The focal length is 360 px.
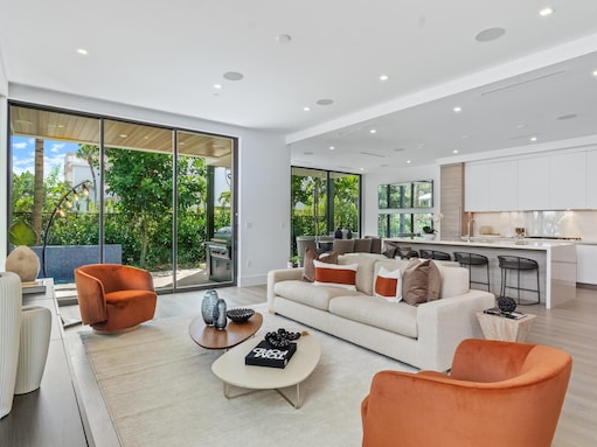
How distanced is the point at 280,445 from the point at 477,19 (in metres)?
3.67

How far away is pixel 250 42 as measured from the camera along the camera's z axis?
369 cm

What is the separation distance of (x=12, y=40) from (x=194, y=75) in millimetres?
1794

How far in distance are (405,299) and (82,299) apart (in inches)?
133

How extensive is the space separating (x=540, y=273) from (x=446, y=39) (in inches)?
164

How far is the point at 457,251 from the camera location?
266 inches

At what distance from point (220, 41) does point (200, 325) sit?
2788 millimetres

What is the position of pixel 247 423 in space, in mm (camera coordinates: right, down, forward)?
(-320, 1254, 2266)

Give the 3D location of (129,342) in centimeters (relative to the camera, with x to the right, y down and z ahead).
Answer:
(-175, 124, 377)

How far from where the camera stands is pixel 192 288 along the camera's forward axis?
657 cm

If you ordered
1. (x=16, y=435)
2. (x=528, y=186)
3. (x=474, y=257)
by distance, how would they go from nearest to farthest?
(x=16, y=435) → (x=474, y=257) → (x=528, y=186)

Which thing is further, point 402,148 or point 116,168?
point 402,148

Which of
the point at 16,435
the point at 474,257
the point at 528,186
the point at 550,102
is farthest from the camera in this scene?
the point at 528,186

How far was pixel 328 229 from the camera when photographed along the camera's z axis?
11.6m

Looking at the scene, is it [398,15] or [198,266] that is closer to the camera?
[398,15]

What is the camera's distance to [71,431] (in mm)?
1129

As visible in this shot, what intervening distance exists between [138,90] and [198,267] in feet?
10.4

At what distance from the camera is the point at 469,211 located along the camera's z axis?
31.0 feet

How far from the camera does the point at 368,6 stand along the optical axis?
10.0ft

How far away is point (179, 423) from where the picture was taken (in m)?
2.27

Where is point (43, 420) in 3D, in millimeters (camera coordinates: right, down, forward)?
(-825, 641, 1182)

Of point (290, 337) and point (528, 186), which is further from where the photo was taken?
point (528, 186)

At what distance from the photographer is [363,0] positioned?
298 cm
